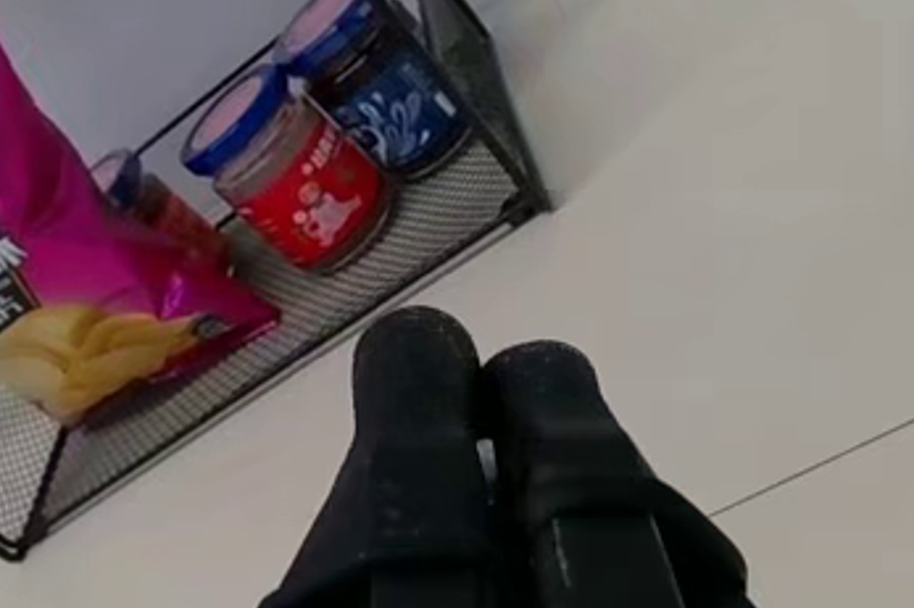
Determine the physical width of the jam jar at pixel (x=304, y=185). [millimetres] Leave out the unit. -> 55
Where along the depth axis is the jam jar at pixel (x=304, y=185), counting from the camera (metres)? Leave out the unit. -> 0.43
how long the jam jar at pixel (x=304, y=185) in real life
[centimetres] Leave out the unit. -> 9
